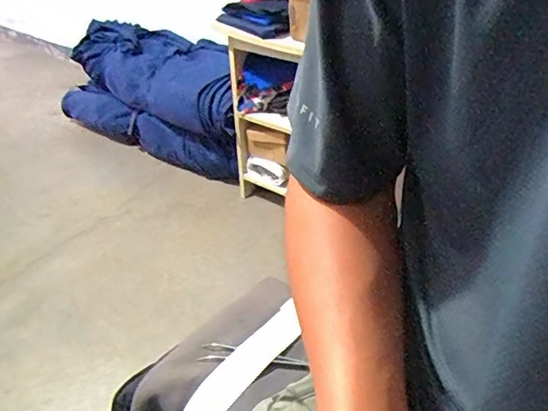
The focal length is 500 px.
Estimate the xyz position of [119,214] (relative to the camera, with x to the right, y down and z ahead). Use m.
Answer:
(-0.494, 0.028, 1.569)

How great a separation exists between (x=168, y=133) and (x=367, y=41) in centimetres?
148.3

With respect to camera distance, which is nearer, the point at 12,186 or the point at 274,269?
the point at 274,269

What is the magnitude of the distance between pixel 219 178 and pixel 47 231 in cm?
56.5

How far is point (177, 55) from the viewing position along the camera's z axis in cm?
168.2

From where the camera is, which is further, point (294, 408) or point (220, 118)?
point (220, 118)

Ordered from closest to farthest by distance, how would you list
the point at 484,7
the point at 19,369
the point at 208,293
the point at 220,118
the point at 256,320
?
the point at 484,7, the point at 256,320, the point at 19,369, the point at 208,293, the point at 220,118

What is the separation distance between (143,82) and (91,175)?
0.377 meters

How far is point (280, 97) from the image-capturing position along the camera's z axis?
55.43 inches

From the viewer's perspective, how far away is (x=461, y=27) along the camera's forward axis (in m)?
0.227

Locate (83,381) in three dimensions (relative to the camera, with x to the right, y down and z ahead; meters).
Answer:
(-0.423, 0.390, 1.083)

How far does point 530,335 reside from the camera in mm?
252

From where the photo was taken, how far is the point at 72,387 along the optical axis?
1.071 metres

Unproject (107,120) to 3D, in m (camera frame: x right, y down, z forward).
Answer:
(-0.642, -0.328, 1.891)

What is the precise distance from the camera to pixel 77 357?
113.0 cm

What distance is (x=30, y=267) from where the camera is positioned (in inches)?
52.88

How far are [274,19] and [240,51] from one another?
189mm

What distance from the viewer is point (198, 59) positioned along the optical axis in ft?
5.335

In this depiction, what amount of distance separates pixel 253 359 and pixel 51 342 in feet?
2.620

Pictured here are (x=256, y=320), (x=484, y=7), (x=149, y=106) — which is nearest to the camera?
(x=484, y=7)

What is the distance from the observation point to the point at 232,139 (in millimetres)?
1557

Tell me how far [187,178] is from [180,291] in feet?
1.657

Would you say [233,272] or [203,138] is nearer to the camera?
[233,272]
